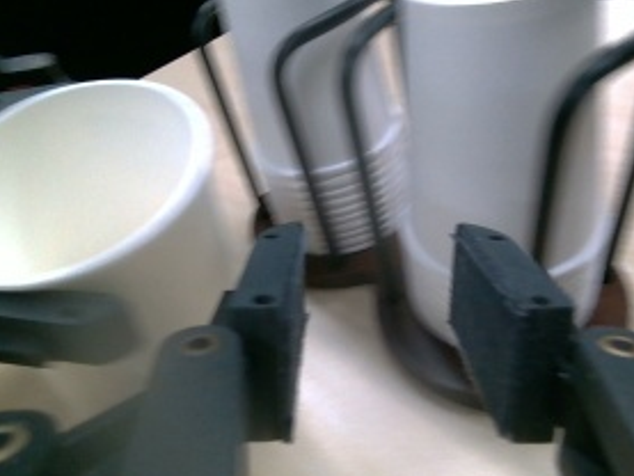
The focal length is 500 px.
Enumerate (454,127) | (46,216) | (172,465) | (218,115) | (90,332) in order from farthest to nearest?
1. (218,115)
2. (46,216)
3. (454,127)
4. (90,332)
5. (172,465)

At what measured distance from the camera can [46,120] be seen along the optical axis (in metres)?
0.154

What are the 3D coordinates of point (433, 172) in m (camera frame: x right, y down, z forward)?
(0.037, -0.021, 0.155)

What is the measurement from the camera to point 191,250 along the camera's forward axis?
0.136 m

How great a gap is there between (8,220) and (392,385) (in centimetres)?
15.2

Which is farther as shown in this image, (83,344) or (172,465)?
(83,344)

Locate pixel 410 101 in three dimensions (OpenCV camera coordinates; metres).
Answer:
(0.029, -0.042, 0.151)

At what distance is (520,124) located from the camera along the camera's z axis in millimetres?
132

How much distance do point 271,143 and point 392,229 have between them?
0.234 feet

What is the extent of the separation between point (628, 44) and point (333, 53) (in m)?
0.112

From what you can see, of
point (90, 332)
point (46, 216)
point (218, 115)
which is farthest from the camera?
point (218, 115)

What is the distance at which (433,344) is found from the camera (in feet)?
0.666

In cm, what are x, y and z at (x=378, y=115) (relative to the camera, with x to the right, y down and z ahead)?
(2.8, -5.5, 22.0)

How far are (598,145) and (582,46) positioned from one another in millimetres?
34

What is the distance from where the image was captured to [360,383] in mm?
211

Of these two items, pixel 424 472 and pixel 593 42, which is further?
pixel 424 472

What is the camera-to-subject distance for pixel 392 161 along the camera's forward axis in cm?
22.8

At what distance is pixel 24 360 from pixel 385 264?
0.134 m

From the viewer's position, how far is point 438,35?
12.7cm

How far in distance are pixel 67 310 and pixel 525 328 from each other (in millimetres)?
99

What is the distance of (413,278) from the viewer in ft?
0.657

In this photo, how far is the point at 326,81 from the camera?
201mm

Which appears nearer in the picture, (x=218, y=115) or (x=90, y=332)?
(x=90, y=332)
